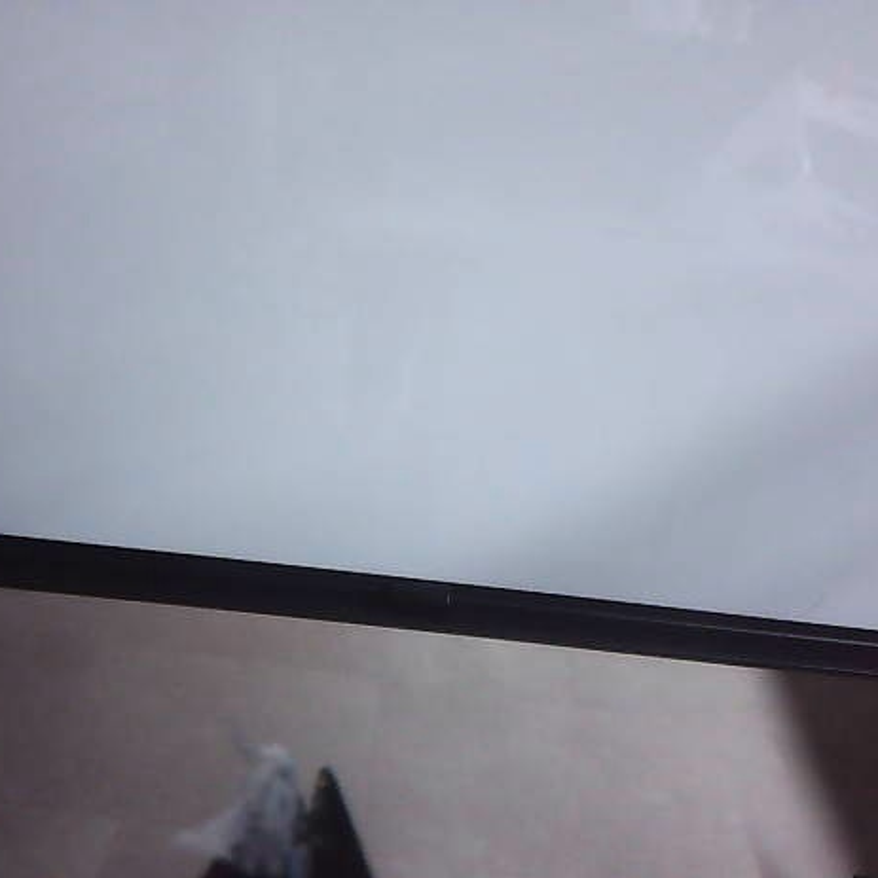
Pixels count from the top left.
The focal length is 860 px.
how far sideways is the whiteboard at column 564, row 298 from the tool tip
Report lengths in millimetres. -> Right by 89 millimeters.
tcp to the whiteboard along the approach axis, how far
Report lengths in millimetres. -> 318 millimeters.
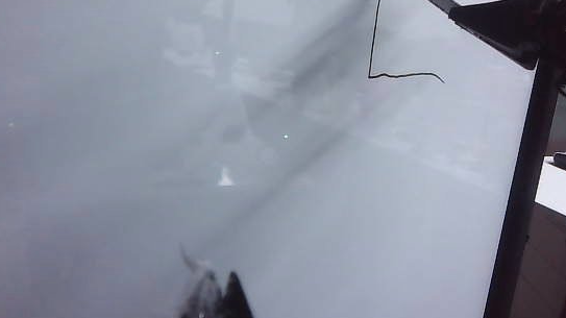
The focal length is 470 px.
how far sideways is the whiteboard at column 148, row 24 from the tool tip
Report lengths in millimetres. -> Left by 101 millimeters.
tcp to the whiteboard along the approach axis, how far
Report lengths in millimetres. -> 346 millimeters.
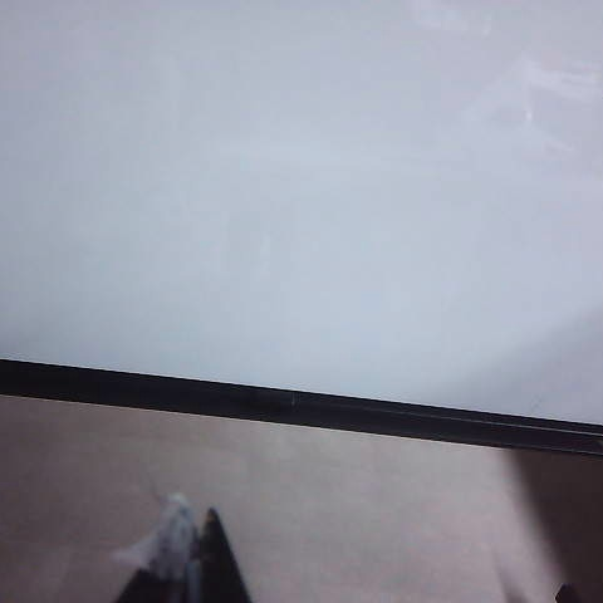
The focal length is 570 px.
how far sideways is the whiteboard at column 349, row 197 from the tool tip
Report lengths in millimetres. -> Right by 75 millimeters.
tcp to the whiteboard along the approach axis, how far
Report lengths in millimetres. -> 318 millimeters.
